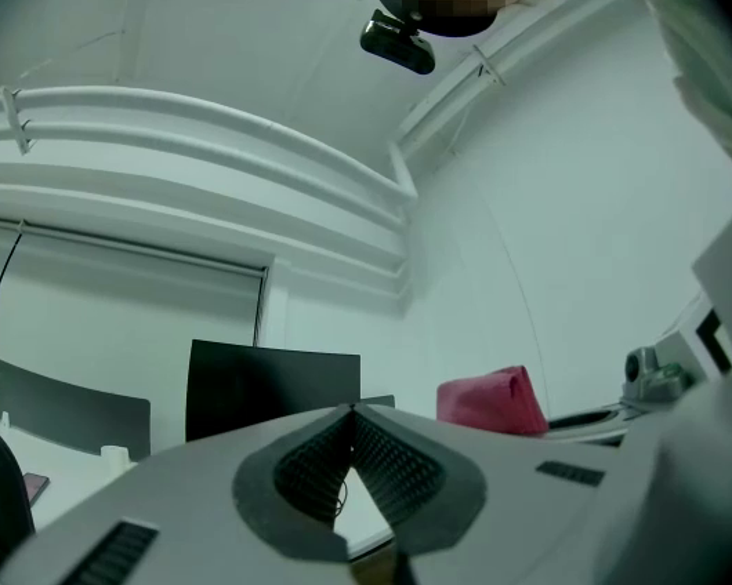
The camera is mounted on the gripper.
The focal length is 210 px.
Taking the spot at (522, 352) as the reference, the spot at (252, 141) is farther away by 154 mm.
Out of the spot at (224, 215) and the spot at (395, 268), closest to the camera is the spot at (224, 215).
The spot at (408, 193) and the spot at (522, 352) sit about 1044 mm from each other.
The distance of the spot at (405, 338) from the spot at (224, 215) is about 1443 mm.
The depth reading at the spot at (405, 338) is 1538 mm.
